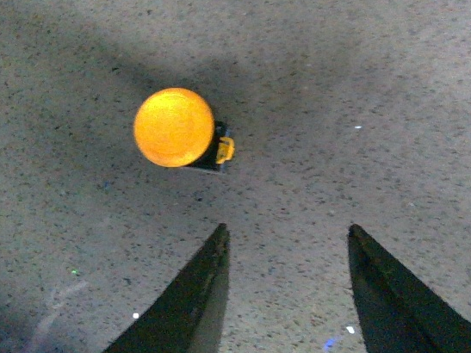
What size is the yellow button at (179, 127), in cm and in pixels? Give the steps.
Real span ≈ 3.7 cm
Edges: (133, 127), (213, 127)
Span in pixels = 213 - 133 = 80 px
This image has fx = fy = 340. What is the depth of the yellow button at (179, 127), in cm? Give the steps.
Distance from the camera = focal length · real span / span in pixels = 340 · 3.7 / 80 = 15.7 cm
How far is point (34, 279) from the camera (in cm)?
22.5
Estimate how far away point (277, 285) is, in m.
0.211
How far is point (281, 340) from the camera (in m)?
0.206
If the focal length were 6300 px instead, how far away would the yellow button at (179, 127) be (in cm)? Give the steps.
Distance from the camera = focal length · real span / span in pixels = 6300 · 3.7 / 80 = 291.4 cm
